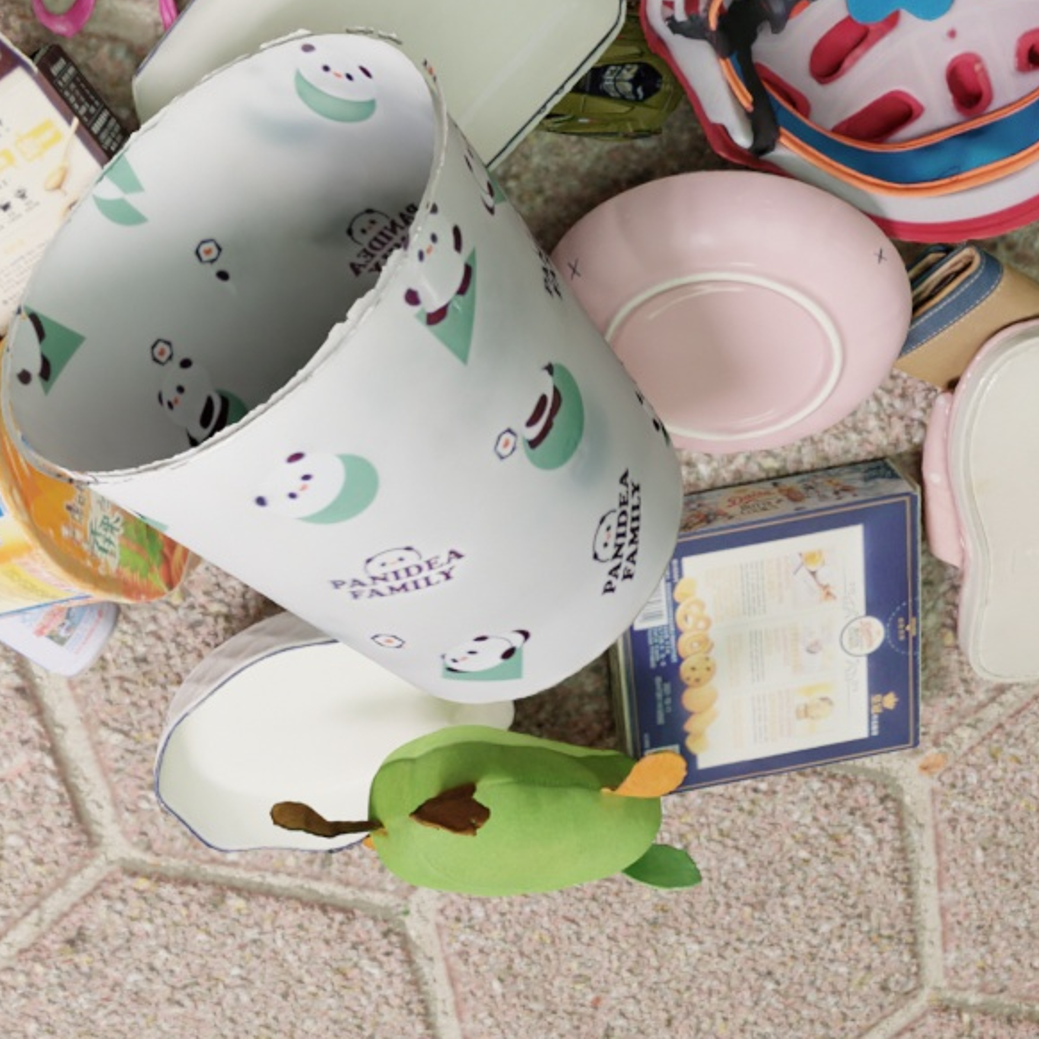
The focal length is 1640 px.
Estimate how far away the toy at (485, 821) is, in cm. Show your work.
Edges: (269, 810), (663, 810)
Real span: about 21.6 cm
Span in pixels = 663 - 269 = 394 px
Depth = focal length * real span / span in pixels = 1640 * 21.6 / 394 = 89.9 cm
